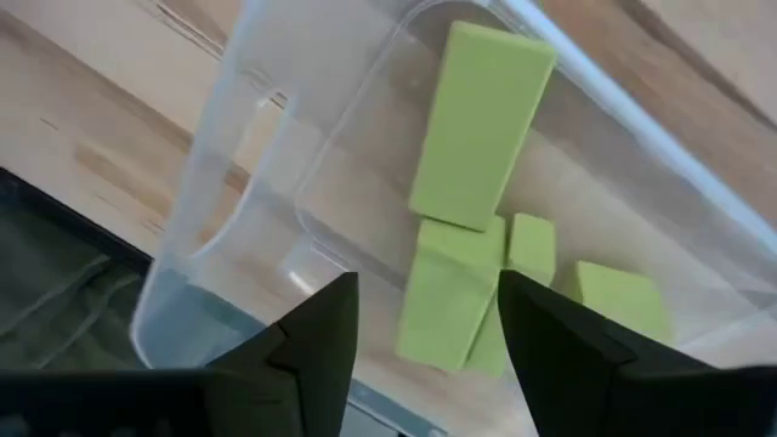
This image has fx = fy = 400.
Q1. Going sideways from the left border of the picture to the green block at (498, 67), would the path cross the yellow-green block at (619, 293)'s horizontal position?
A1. No.

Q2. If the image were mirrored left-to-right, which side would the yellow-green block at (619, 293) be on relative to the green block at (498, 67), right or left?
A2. Left.

